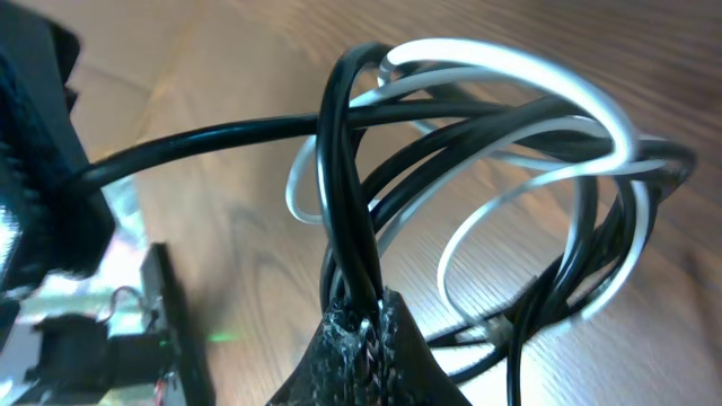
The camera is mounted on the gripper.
Determine the distance from pixel (211, 33) to pixel (267, 317). Measure in cm. A rough figure will do. Say it as you would aloud. -> fifty-five centimetres
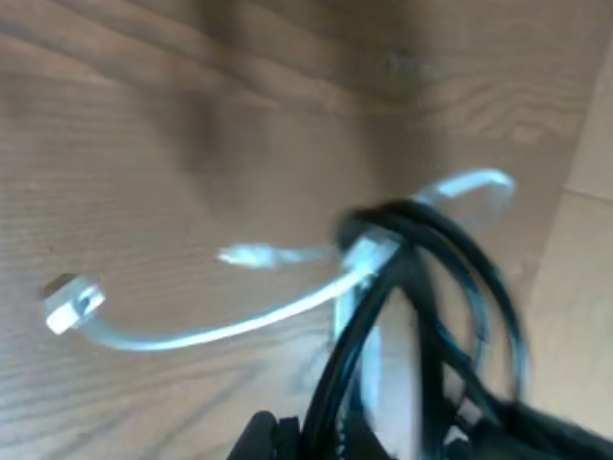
Determine the distance from pixel (18, 119) to pixel (366, 124). Measure in cm. A rough figure will do. Say it as you would aloud. -> twenty-four centimetres
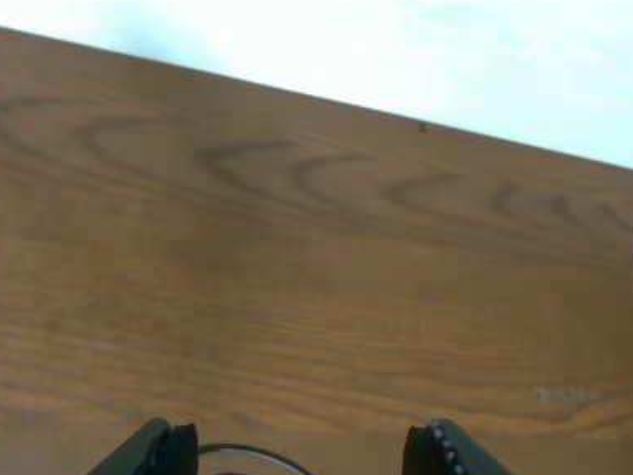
Determine the distance from pixel (450, 110) to pixel (98, 202). Measure in cm. A rough figure will do. Say it as you would aloud. -> thirty-nine centimetres
